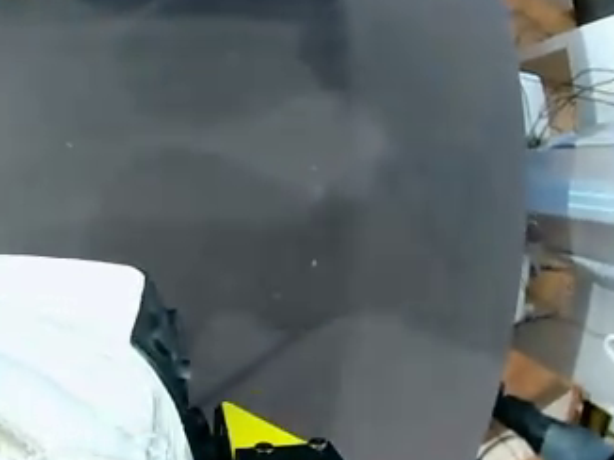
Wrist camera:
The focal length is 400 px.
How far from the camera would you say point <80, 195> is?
36.4 cm
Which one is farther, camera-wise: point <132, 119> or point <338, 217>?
point <338, 217>
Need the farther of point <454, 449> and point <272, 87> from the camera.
point <454, 449>
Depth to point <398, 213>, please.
46.9 cm
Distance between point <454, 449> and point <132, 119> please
65.7 cm
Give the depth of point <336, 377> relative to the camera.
46.7 cm
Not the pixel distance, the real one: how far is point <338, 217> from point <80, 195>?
28.1 cm
